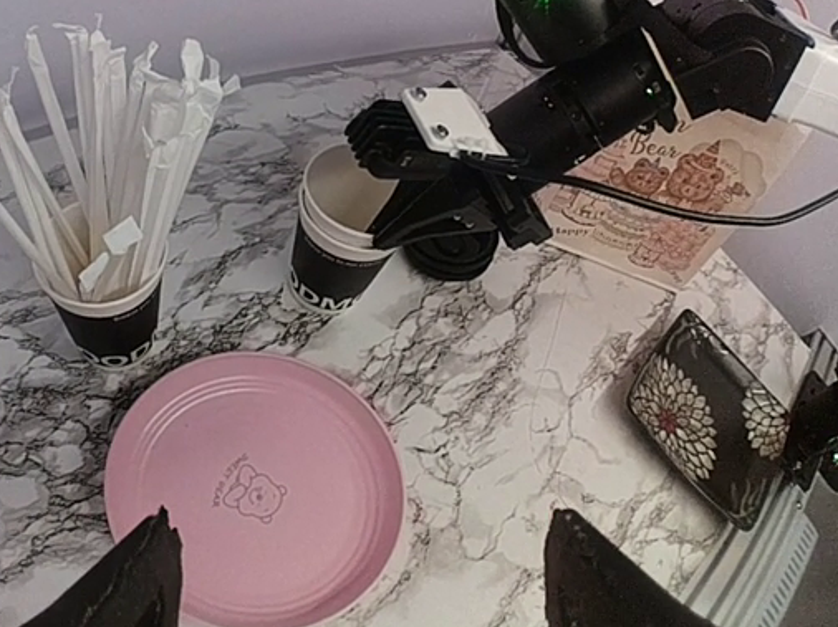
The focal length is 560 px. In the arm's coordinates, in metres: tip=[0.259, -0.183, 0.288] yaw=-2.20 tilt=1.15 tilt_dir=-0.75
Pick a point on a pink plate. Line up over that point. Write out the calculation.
Pink plate: at (270, 464)
Where the gripper would land: (252, 618)
Error right in the image ≈ 0.007 m
Error up in the image ≈ 0.111 m
Image right, in the arm's axes = (cos(yaw), sin(yaw)) = (cos(-2.20), sin(-2.20)) = (-0.589, -0.808)
Image up, in the arm's axes = (-sin(yaw), cos(yaw)) = (0.808, -0.589)
Move = error right × image right + error up × image up = 0.007 × (-0.589, -0.808) + 0.111 × (0.808, -0.589) = (0.086, -0.071) m
New position = tip + move = (0.259, -0.183) + (0.086, -0.071) = (0.345, -0.254) m
Length of the move = √(0.086² + (-0.071)²) = 0.112 m
Already lined up (within 0.02 m)? 0.112 ≥ 0.02, so no
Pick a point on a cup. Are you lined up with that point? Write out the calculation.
Cup: at (337, 262)
Where the gripper would land: (252, 618)
Error right in the image ≈ 0.034 m
Error up in the image ≈ 0.229 m
Image right, in the arm's axes = (cos(yaw), sin(yaw)) = (cos(-2.20), sin(-2.20)) = (-0.589, -0.808)
Image up, in the arm's axes = (-sin(yaw), cos(yaw)) = (0.808, -0.589)
Move = error right × image right + error up × image up = 0.034 × (-0.589, -0.808) + 0.229 × (0.808, -0.589) = (0.165, -0.162) m
New position = tip + move = (0.259, -0.183) + (0.165, -0.162) = (0.424, -0.345) m
Length of the move = √(0.165² + (-0.162)²) = 0.231 m
Lined up (within 0.02 m)? 0.231 ≥ 0.02, so no
